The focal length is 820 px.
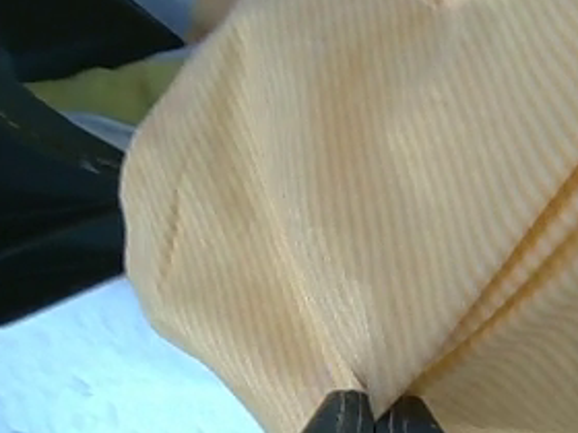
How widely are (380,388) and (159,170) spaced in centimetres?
8.7

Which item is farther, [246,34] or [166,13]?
[166,13]

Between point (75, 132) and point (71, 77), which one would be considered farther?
point (71, 77)

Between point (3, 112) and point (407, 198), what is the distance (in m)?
0.092

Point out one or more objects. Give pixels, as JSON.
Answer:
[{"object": "pillow", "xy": [75, 423]}]

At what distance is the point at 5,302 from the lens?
0.217m

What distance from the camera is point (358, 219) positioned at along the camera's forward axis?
16.1 centimetres

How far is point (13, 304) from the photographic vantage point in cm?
21.8

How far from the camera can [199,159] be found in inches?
7.73

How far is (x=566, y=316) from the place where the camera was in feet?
0.476

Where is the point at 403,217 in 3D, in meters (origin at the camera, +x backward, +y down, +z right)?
(-0.158, 0.000, 0.022)

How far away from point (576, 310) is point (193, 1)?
0.188 metres

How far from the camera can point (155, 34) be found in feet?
0.955

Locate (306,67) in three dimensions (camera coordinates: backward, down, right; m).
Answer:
(-0.190, -0.034, 0.004)

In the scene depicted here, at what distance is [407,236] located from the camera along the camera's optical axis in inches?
6.08

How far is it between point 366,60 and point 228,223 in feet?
0.159

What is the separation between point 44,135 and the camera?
19.8cm
